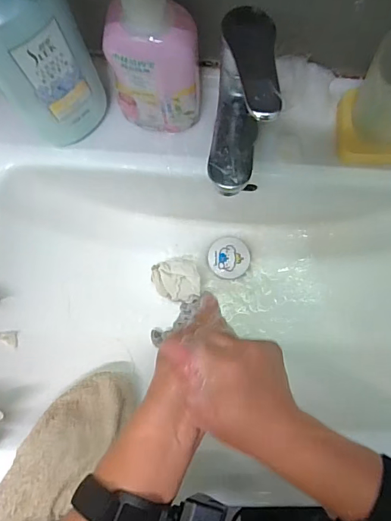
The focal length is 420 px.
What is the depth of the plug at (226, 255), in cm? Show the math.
Edge pixels: (206, 257), (251, 257)
Actual size ~ 6.7 cm
Size in pixels = 251 - 206 = 45 px
Distance from the camera = focal length * actual size / size in pixels = 420 * 6.7 / 45 = 62.5 cm
